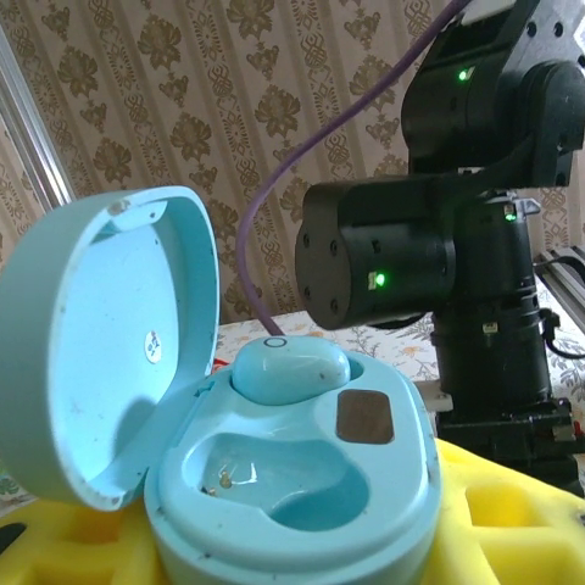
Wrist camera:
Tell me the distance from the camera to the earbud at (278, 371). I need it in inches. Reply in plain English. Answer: Maybe 3 inches.
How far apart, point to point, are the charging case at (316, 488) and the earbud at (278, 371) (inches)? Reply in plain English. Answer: It's about 1 inch.
